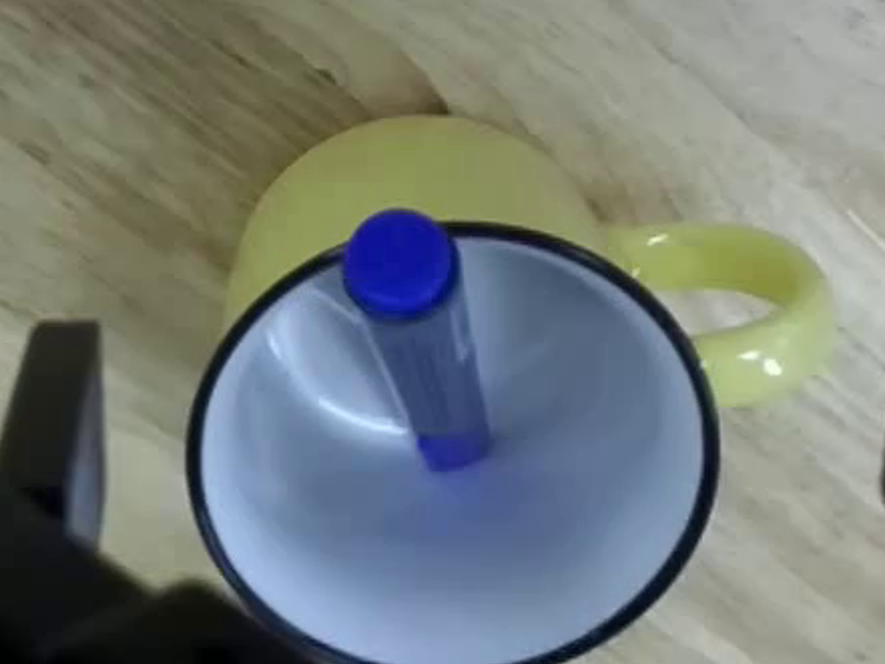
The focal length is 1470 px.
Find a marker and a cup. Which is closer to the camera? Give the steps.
Marker: pixel (396, 265), depth ≈ 22.9 cm
Cup: pixel (468, 572), depth ≈ 29.6 cm
Depths: 22.9 < 29.6
Answer: marker
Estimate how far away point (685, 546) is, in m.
0.269
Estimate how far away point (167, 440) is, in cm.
36.6
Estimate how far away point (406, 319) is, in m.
0.231
